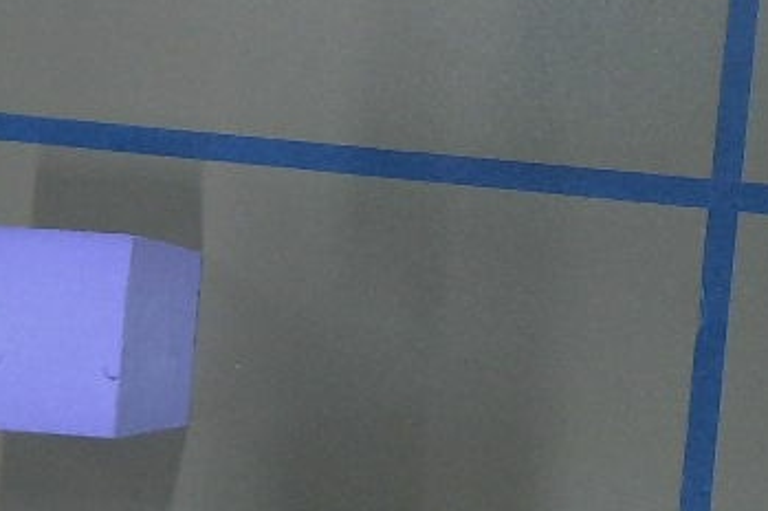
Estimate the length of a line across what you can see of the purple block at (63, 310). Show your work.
Real size ≈ 6.0 cm
Edges: (54, 432), (69, 232)
Size in pixels = √((69 − 54)² + (432 − 232)²) = 201 px
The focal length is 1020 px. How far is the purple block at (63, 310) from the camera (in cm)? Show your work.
Depth = focal length × real size / size in pixels = 1020 × 6.0 / 201 = 30.4 cm
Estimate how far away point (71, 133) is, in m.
0.38
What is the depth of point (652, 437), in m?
0.34
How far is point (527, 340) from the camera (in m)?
0.35
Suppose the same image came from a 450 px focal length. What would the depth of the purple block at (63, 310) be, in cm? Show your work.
Depth = focal length × real size / size in pixels = 450 × 6.0 / 201 = 13.4 cm
